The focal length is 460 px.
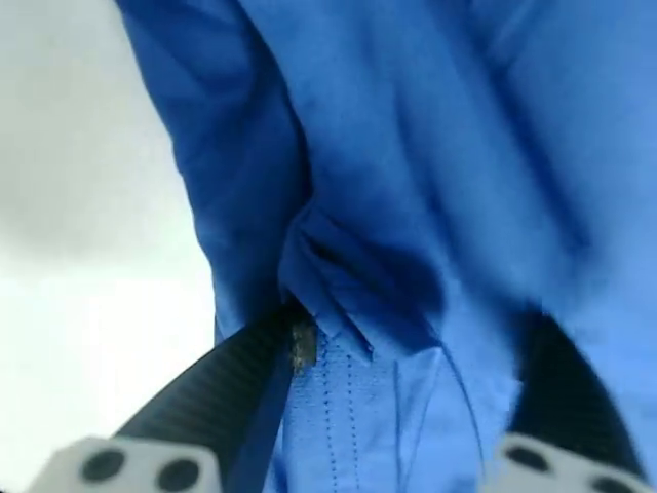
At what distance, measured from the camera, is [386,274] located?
0.123 metres

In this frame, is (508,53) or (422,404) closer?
(508,53)

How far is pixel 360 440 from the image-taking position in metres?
0.141

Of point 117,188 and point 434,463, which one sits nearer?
point 117,188

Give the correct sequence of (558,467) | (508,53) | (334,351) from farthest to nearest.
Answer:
(334,351) > (508,53) > (558,467)

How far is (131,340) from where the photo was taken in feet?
0.450

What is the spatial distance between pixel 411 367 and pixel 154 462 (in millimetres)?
77

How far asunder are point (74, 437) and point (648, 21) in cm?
19.5

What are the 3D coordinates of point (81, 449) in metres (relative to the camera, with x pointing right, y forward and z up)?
(-0.038, 0.075, -0.033)

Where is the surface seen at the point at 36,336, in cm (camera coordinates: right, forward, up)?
(-8.4, 13.7, -2.8)

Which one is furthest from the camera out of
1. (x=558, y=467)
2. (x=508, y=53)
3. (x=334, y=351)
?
(x=334, y=351)

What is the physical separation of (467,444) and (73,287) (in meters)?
0.124

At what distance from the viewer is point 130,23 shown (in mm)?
96

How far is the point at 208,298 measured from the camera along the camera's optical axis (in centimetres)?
13.0

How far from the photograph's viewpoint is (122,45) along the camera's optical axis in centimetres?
10.1

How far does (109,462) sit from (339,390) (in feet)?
0.238

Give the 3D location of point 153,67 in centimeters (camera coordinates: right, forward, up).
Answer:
(-3.5, 9.8, 3.6)

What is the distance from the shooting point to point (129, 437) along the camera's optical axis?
8.0 centimetres

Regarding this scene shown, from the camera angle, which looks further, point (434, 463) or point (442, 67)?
point (434, 463)

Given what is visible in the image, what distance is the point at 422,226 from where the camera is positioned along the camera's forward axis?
0.116 m

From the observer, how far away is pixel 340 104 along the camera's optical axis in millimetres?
103

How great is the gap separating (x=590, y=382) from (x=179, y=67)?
107 millimetres

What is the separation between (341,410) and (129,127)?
0.312 feet
